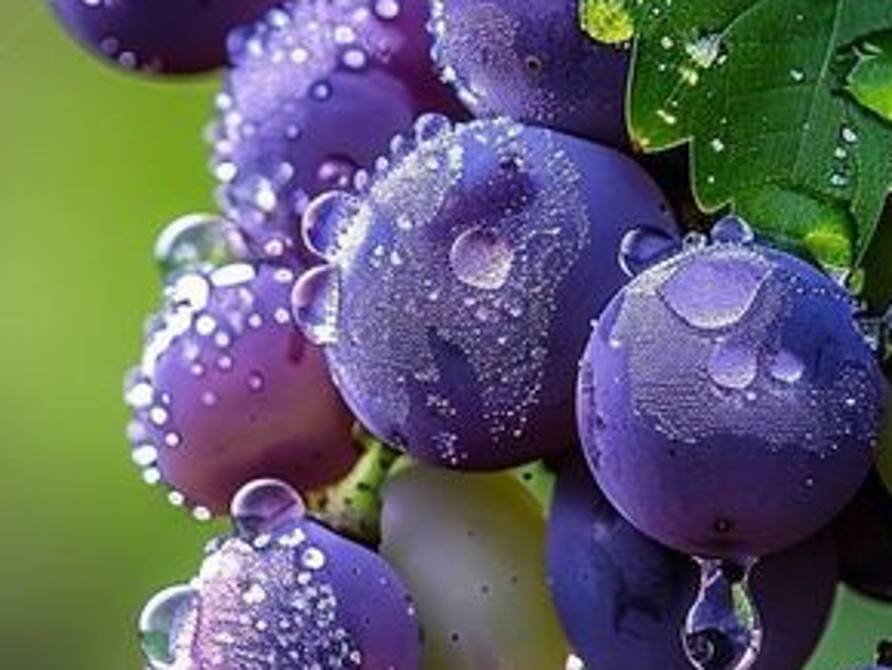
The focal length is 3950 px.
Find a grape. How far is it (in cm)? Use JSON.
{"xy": [475, 287], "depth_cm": 16.6}
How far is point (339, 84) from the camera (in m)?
0.180
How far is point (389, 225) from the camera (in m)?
0.167
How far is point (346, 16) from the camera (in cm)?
18.3
